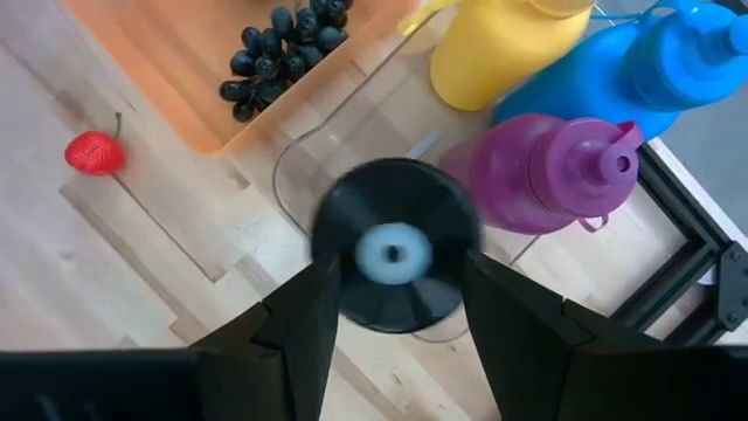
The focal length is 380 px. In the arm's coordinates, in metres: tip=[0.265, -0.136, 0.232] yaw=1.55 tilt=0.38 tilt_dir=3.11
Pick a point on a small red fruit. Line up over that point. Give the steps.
Small red fruit: at (95, 152)
Going straight down, the gripper lands at: (408, 273)
Offset right in the image ≈ -0.237 m
Offset up in the image ≈ 0.067 m
Image right, in the arm's axes = (cos(yaw), sin(yaw)) = (cos(1.55), sin(1.55)) = (0.021, 1.000)
Image up, in the arm's axes = (-sin(yaw), cos(yaw)) = (-1.000, 0.021)
Move = offset right * image right + offset up * image up = -0.237 * (0.021, 1.000) + 0.067 * (-1.000, 0.021) = (-0.072, -0.236) m
New position = tip + move = (0.265, -0.136) + (-0.072, -0.236) = (0.193, -0.372) m
Distance to move = sqrt((-0.072)^2 + (-0.236)^2) = 0.247 m
Lined up to begin with (within 0.02 m)? 0.247 >= 0.02, so no
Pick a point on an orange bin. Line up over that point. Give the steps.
Orange bin: at (170, 39)
Going straight down, the gripper lands at: (408, 273)
Offset right in the image ≈ -0.193 m
Offset up in the image ≈ 0.175 m
Image right, in the arm's axes = (cos(yaw), sin(yaw)) = (cos(1.55), sin(1.55)) = (0.021, 1.000)
Image up, in the arm's axes = (-sin(yaw), cos(yaw)) = (-1.000, 0.021)
Move = offset right * image right + offset up * image up = -0.193 * (0.021, 1.000) + 0.175 * (-1.000, 0.021) = (-0.179, -0.189) m
New position = tip + move = (0.265, -0.136) + (-0.179, -0.189) = (0.086, -0.325) m
Distance to move = sqrt((-0.179)^2 + (-0.189)^2) = 0.260 m
Lined up to begin with (within 0.02 m)? 0.260 >= 0.02, so no
